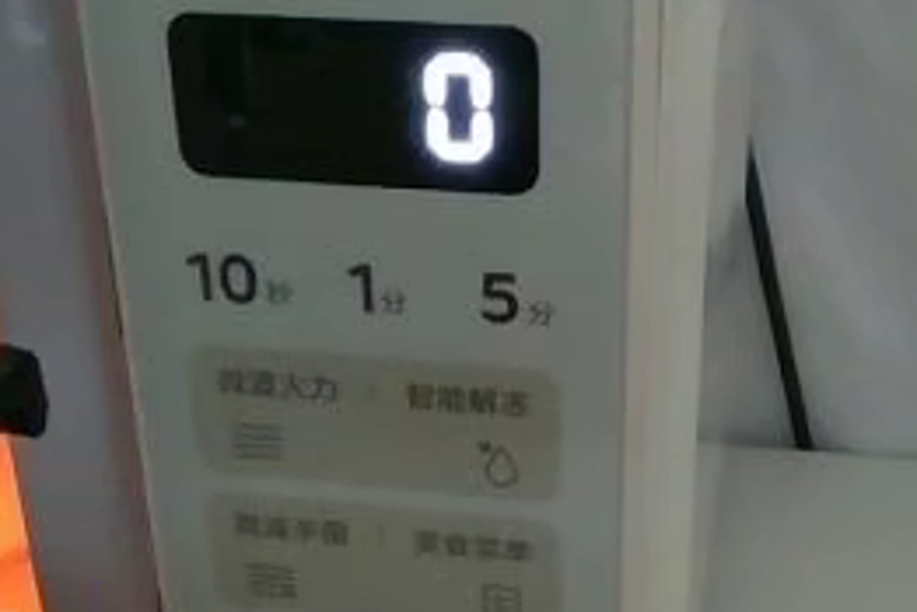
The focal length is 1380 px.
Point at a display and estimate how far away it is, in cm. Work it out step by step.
Position in the image: (400, 106)
Edges: (173, 93), (536, 112)
Span in pixels = sqrt((536 - 173)^2 + (112 - 93)^2) = 363 px
Real span: about 5.2 cm
Depth = focal length * real span / span in pixels = 1380 * 5.2 / 363 = 19.8 cm
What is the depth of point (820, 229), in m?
0.494
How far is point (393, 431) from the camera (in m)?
0.211
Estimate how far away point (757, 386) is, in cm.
52.8
